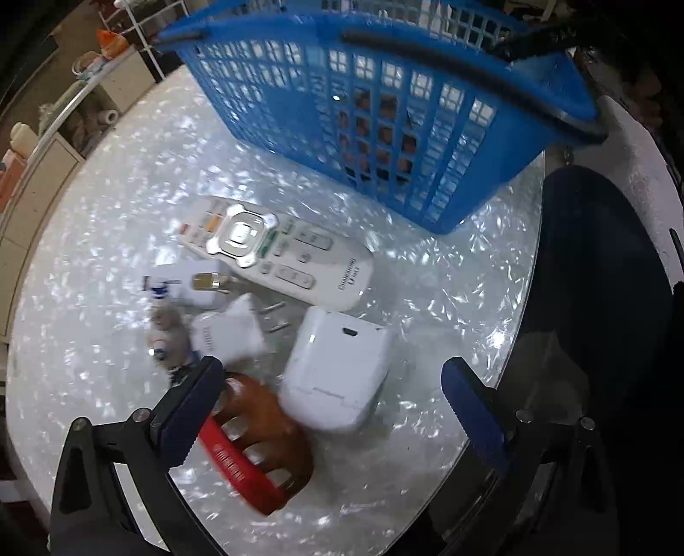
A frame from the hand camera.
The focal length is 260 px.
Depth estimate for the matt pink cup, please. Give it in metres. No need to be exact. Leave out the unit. no matt pink cup in this image
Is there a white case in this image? yep
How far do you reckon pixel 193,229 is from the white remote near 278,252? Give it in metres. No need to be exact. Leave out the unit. 0.08
